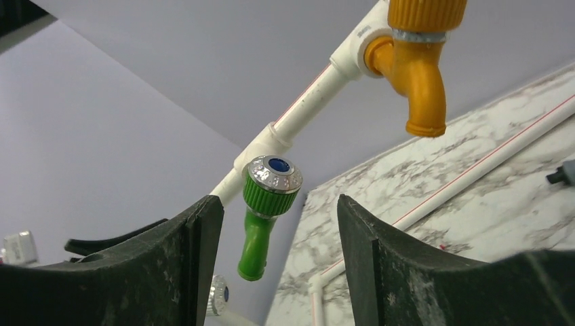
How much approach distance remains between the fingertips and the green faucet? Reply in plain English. 3.5 cm or so.
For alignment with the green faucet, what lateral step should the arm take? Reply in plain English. Best guess: 0.6 cm left.
